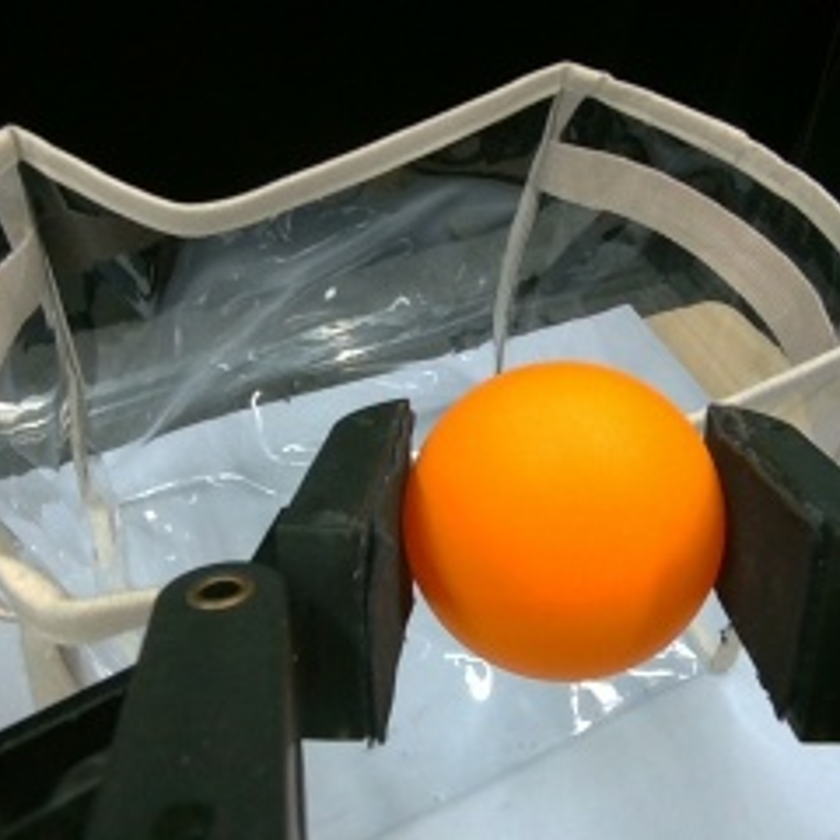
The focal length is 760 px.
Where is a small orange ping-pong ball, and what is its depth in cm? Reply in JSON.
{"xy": [561, 491], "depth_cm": 8.4}
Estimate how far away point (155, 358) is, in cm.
32.2
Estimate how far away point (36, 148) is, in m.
0.227
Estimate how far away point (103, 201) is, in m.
0.228
